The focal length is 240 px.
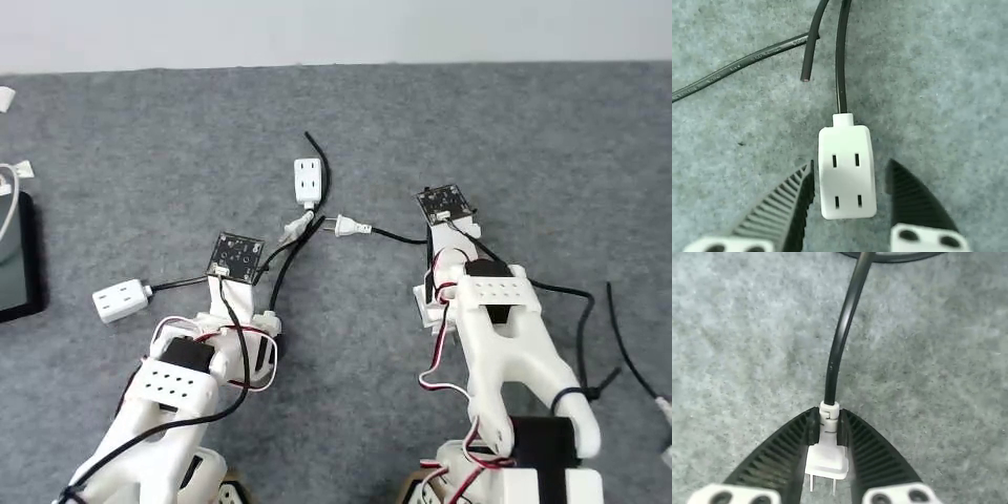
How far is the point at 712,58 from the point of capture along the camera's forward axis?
0.482 ft

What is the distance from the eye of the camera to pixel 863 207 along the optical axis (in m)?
0.127

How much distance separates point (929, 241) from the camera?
7.2 centimetres

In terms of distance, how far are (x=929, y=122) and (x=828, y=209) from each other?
0.083 m

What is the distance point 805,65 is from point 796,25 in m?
0.051

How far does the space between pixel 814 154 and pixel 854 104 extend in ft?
0.131

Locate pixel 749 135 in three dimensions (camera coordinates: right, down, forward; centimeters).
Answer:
(-5.5, 0.6, 14.6)

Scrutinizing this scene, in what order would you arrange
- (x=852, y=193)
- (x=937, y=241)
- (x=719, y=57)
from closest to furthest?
(x=937, y=241)
(x=852, y=193)
(x=719, y=57)

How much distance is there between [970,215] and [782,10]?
0.175 metres

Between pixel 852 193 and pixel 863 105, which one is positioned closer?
pixel 852 193

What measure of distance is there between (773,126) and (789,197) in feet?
0.204

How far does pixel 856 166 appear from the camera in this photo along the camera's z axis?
5.02 inches

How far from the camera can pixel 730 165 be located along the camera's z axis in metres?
0.145

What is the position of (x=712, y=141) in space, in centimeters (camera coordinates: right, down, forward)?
(-7.7, 0.9, 14.5)

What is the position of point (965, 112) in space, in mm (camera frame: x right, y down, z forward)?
(81, -8, 152)

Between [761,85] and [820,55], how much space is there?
4.1 centimetres

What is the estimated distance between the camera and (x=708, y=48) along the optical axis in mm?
147

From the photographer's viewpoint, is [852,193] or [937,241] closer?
[937,241]

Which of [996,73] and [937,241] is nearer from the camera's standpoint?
[937,241]

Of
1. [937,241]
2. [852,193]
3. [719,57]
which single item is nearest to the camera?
[937,241]

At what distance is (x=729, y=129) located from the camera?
0.478 feet

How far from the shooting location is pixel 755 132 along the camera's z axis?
0.479 ft

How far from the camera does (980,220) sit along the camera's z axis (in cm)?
14.9
